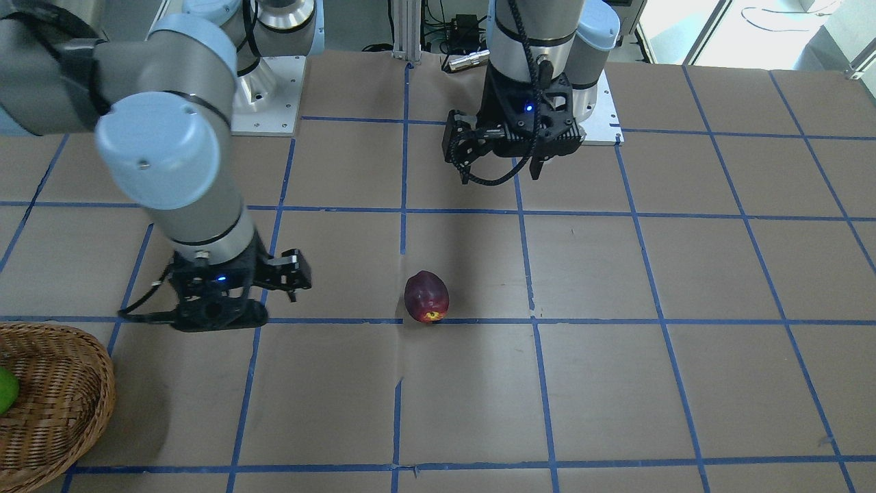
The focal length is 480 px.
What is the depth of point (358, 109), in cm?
110.2
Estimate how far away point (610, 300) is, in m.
0.895
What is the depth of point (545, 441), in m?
0.765
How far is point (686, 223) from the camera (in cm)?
98.8
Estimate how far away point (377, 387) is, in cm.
79.4
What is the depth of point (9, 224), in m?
0.907
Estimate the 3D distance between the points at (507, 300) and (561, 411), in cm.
21.2
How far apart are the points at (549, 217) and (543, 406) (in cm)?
38.3
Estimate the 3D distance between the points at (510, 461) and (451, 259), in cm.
36.9
